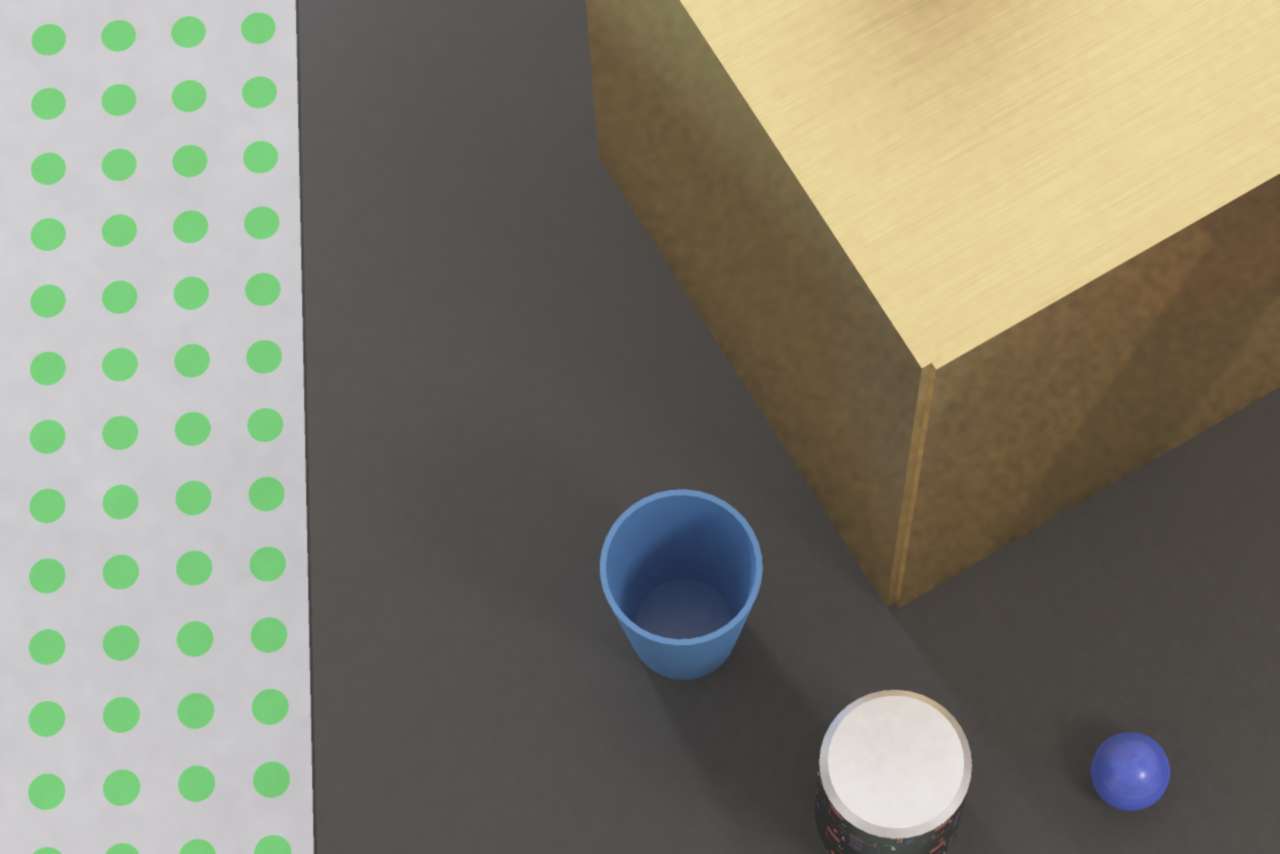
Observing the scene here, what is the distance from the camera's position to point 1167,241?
1603mm

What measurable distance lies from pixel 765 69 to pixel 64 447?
1.395m

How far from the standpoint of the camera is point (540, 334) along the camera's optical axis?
1.984 m

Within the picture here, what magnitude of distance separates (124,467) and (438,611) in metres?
1.021

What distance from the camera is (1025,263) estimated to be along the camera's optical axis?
1595 millimetres

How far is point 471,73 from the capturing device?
80.09 inches

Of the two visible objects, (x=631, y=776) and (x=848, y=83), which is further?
(x=631, y=776)

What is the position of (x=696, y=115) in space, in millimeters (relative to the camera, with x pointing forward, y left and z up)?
(1732, -27, 146)

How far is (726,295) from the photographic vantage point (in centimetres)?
188.9

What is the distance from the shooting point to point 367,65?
203.7cm

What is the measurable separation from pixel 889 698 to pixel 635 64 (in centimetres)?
33.3

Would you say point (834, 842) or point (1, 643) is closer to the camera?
point (834, 842)

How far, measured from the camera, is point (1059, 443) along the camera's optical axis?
5.942ft

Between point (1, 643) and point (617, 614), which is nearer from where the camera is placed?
point (617, 614)

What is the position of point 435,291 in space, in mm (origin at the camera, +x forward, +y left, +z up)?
(1993, 110, 73)

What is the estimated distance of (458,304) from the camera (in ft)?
6.530

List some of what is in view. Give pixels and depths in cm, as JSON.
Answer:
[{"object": "cup", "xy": [681, 579], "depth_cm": 193.3}]

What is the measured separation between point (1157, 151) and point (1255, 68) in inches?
2.34
